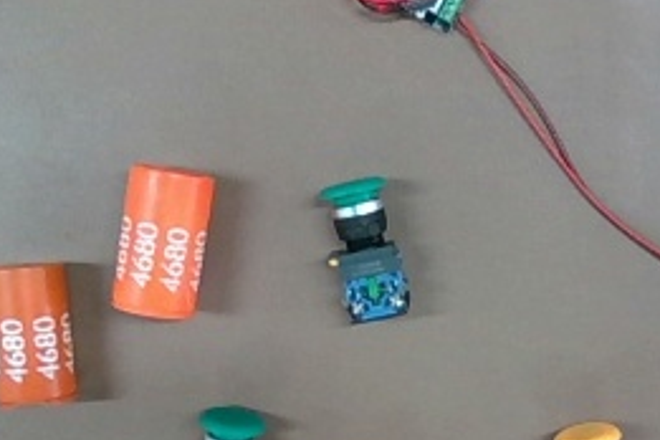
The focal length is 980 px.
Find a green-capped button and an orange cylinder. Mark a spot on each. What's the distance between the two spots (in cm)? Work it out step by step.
Green-capped button: pixel (238, 426), depth: about 56.2 cm
Orange cylinder: pixel (165, 203), depth: about 53.0 cm
Gap across the image: about 12.8 cm
Depth gap = 56.2 - 53.0 = 3.2 cm
Straight-line distance = sqrt(gap across the image^2 + depth gap^2) = sqrt(12.8^2 + 3.2^2) = 13.2 cm
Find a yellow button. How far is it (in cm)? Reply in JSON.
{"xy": [592, 438], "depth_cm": 55.9}
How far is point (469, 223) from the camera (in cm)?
56.8
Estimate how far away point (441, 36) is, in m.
0.553
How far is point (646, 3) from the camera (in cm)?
54.7
